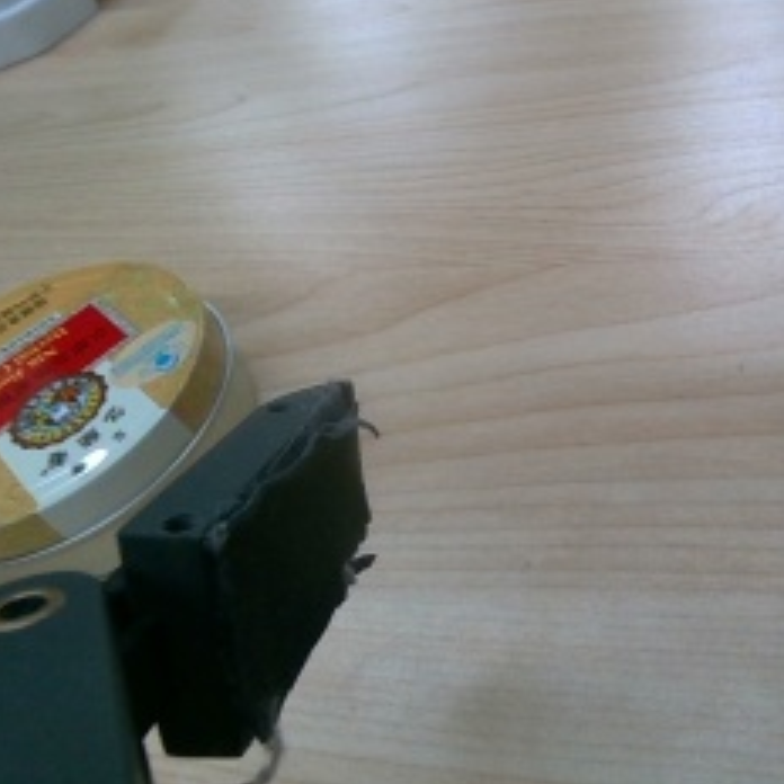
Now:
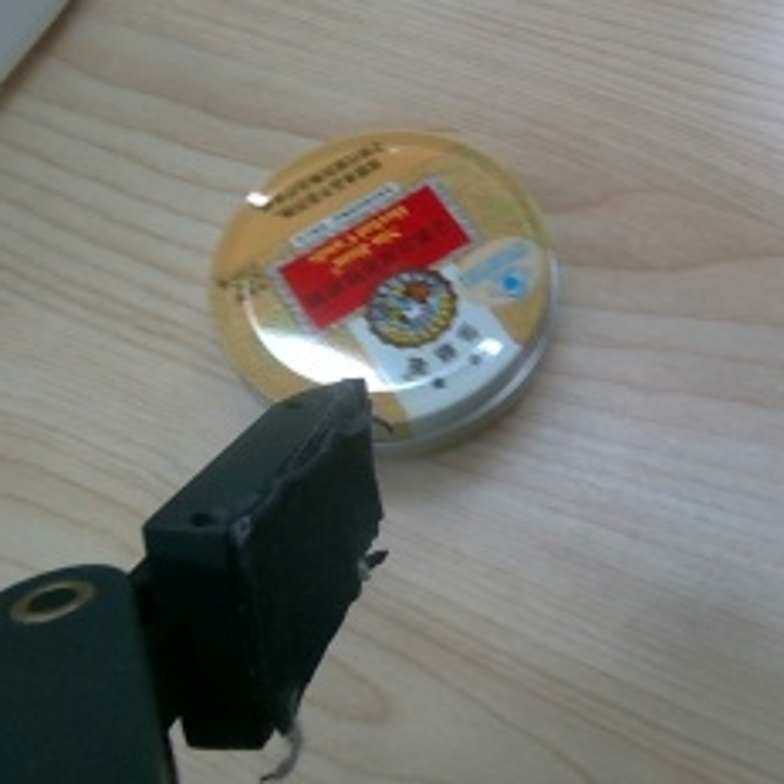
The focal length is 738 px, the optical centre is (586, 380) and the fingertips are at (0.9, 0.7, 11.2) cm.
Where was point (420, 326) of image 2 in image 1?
[66, 422]
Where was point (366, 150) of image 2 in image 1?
[35, 293]
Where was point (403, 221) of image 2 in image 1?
[61, 339]
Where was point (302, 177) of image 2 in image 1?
out of view
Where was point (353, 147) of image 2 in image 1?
[23, 294]
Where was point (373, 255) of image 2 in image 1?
[26, 375]
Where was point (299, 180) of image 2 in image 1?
out of view
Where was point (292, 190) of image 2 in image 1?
out of view
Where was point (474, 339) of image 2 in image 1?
[120, 418]
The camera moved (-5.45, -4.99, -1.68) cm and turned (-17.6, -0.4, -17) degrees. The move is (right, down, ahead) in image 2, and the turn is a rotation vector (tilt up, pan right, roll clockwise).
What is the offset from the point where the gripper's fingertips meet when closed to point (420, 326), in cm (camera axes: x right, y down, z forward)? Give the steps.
Match in image 1: (66, 422)
Lens distortion: small
Corrected for the turn = (66, 422) rotated by (17.6, 0.4, 17) degrees = (86, 29)
Disparity in x = 86 − 420 = -334 px
Pixels from centre = 86 − 586 = -500 px
Depth = (focal length × move right − pixels from centre × move ahead) / disparity = (738 × (-5.45) − (-500) × (-1.68)) / (-334) = (-4022.1 − 840) / (-334) = -4862.1 / (-334) = 14.6 cm
Right of the camera = (x − centre x) × depth / focal length = (420 − 586) × 14.6 / 738 = -3.3 cm
Down from the camera = (y − centre y) × depth / focal length = (326 − 380) × 14.6 / 738 = -1.1 cm
Offset = (right, down, depth) − fingertips = (-3.3, -1.1, 14.6) − (0.9, 0.7, 11.2) = (-4.2, -1.8, 3.4) cm
Is that point where the fingertips would close? no
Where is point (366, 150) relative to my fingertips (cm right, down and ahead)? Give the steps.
Match in image 1: (35, 293)
Lens distortion: small
Corrected for the turn = (35, 293) rotated by (17.6, 0.4, 17) degrees = (65, -134)
Disparity in x = 65 − 366 = -301 px
Pixels from centre = 65 − 586 = -521 px
Depth = (focal length × move right − pixels from centre × move ahead) / disparity = (738 × (-5.45) − (-521) × (-1.68)) / (-301) = (-4022.1 − 875.28) / (-301) = -4897.38 / (-301) = 16.3 cm
Right of the camera = (x − centre x) × depth / focal length = (366 − 586) × 16.3 / 738 = -4.9 cm
Down from the camera = (y − centre y) × depth / focal length = (150 − 380) × 16.3 / 738 = -5.1 cm
Offset = (right, down, depth) − fingertips = (-4.9, -5.1, 16.3) − (0.9, 0.7, 11.2) = (-5.8, -5.8, 5.1) cm
Is that point where the fingertips would close? no
